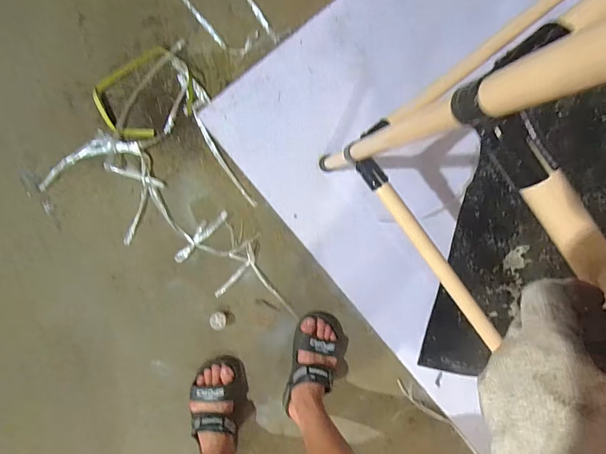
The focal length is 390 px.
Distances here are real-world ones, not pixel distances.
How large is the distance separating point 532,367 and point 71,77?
3.110 feet

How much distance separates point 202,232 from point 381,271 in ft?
1.362

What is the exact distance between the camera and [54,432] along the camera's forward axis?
0.892 meters

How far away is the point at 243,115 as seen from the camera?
2.717 ft

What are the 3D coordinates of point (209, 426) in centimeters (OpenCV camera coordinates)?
(-21.1, 44.5, 87.2)

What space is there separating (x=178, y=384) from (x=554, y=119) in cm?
109.0

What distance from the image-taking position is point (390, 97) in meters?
0.884

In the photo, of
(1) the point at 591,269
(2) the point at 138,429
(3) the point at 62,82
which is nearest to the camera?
(1) the point at 591,269

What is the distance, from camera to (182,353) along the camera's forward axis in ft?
3.028

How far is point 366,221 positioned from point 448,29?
453mm

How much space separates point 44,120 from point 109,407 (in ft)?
2.149

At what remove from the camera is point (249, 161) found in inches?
33.22

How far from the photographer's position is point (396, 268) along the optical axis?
2.952ft

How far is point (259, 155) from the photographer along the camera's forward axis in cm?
84.3

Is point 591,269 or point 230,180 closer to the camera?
point 591,269

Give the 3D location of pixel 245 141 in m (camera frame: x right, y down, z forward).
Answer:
(-0.124, -0.183, 0.837)

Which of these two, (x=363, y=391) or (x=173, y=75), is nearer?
(x=173, y=75)

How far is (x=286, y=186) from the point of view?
0.861 meters

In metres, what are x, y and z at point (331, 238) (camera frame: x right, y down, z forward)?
(0.064, 0.026, 0.887)

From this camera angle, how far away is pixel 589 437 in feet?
0.655

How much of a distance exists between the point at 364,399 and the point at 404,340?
0.623ft

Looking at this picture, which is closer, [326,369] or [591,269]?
[591,269]

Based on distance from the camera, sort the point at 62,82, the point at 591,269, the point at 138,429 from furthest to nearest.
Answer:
the point at 138,429, the point at 62,82, the point at 591,269
